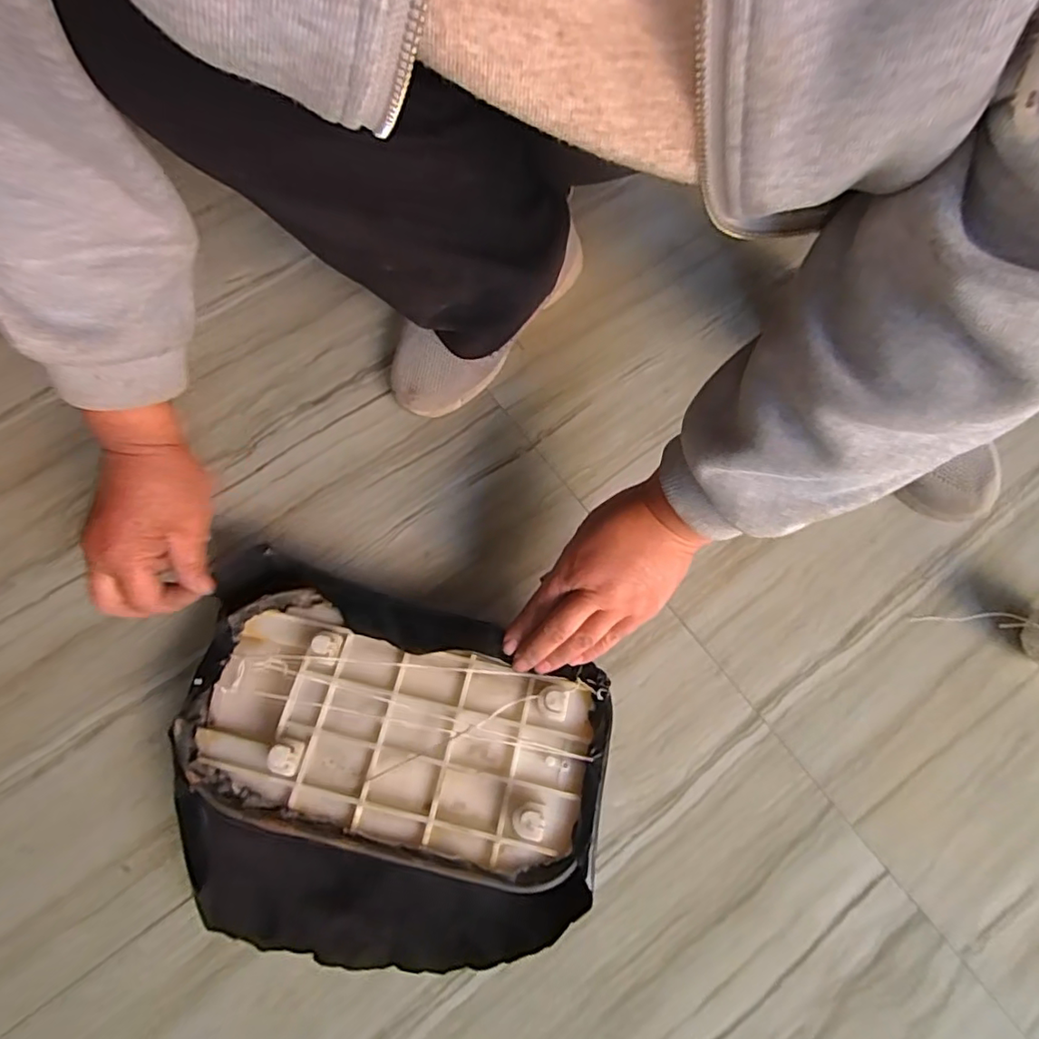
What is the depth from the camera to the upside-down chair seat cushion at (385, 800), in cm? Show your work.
Opposite edges: (170, 750), (608, 750)
Actual size across the line of sight ≈ 30.5 cm
Apparent size = 608 − 170 = 438 px
Focal length ≈ 570 px
Depth = focal length × actual size ÷ apparent size = 570 × 30.5 ÷ 438 = 39.7 cm
